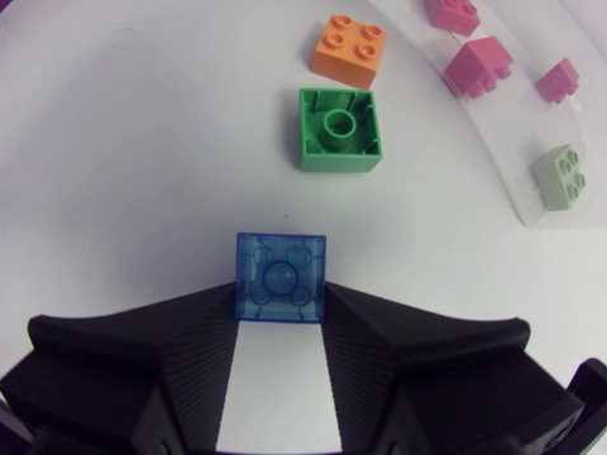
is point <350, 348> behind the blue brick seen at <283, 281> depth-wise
No.
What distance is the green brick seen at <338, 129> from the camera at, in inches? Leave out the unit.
4.6
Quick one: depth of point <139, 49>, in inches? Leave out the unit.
5.2
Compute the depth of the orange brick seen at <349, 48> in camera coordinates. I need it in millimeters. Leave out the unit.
118
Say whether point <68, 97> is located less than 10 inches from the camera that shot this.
Yes.
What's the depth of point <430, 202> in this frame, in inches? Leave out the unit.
5.1
